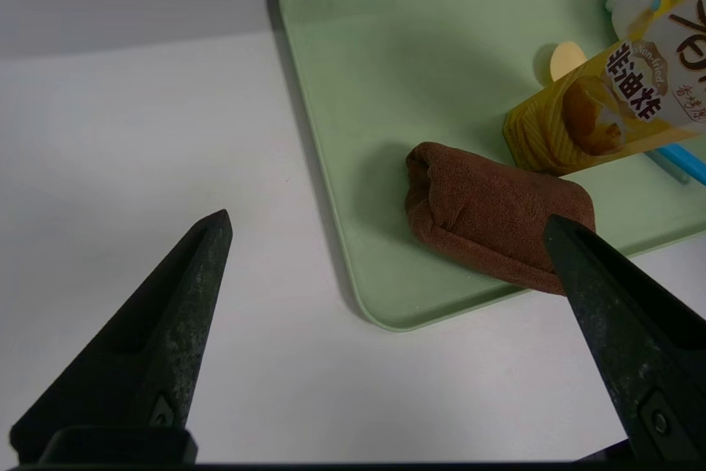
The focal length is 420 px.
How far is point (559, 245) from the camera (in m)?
0.116
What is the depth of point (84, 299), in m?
0.258
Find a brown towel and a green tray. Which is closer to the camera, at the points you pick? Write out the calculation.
Brown towel: pixel (482, 203), depth: about 24.5 cm
Green tray: pixel (419, 67), depth: about 31.6 cm
Compare the depths: 24.5 < 31.6
Answer: brown towel
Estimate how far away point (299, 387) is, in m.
0.283
